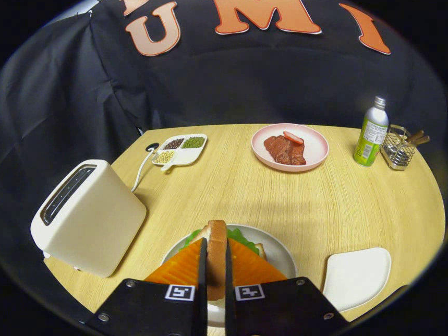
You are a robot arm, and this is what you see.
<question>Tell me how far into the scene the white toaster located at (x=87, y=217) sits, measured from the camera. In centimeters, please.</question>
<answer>Roughly 17.9 cm</answer>
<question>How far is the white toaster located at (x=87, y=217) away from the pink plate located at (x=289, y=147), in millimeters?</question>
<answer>Roughly 442 mm</answer>
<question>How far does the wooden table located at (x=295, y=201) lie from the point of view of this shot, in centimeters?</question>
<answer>Roughly 30.8 cm</answer>
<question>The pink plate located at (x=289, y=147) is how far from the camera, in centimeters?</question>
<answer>Roughly 39.5 cm</answer>
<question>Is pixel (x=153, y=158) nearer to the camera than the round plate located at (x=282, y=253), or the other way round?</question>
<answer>The round plate located at (x=282, y=253)</answer>
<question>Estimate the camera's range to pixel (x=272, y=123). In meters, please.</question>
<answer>Roughly 0.654 m</answer>
